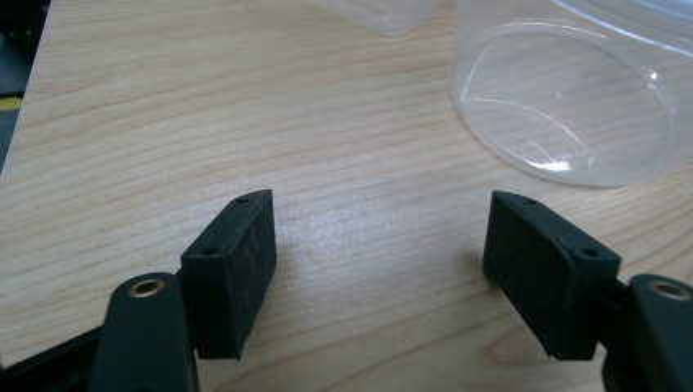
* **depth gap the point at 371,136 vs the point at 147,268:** 0.025 meters
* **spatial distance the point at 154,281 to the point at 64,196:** 0.082 meters
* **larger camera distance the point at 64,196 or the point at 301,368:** the point at 64,196
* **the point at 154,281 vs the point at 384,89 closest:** the point at 154,281
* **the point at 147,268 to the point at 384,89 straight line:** 0.106 meters
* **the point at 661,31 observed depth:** 0.161 meters
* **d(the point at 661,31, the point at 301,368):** 0.208 meters
